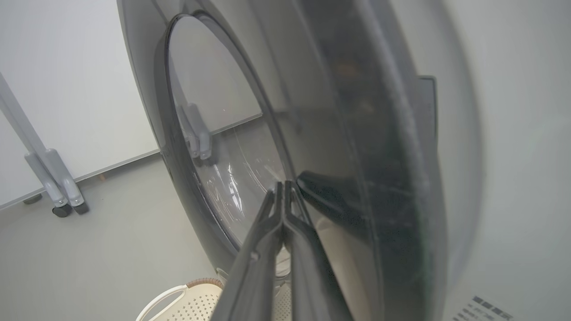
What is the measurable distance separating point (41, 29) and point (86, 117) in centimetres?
34.3

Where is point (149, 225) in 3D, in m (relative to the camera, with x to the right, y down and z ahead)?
(-0.476, 0.235, 0.777)

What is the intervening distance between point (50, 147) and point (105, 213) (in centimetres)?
38.1

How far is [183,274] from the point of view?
62.4 cm

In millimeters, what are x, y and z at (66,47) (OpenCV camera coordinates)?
(-809, -415, 785)

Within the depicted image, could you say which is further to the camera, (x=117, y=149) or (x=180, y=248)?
(x=117, y=149)

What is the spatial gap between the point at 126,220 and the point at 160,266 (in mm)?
271

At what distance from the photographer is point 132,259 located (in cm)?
65.7

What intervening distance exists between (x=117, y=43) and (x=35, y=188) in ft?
2.192

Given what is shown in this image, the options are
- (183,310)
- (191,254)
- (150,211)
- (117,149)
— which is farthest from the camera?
(117,149)

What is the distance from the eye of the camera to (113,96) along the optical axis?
95.5 cm

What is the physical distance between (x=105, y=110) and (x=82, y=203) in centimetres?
40.2

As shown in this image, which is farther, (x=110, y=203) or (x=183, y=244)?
(x=110, y=203)

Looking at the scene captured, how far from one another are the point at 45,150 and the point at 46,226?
31.6cm

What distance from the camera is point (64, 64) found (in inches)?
31.52

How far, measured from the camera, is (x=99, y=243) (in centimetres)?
70.2

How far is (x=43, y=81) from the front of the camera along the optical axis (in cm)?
77.7

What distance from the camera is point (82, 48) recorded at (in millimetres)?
819

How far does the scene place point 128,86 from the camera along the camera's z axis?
0.979 metres

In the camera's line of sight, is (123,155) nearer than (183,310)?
No

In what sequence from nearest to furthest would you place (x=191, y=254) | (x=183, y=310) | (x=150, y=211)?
1. (x=183, y=310)
2. (x=191, y=254)
3. (x=150, y=211)

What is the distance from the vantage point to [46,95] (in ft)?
2.620

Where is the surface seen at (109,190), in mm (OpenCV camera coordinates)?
(-745, 133, 933)
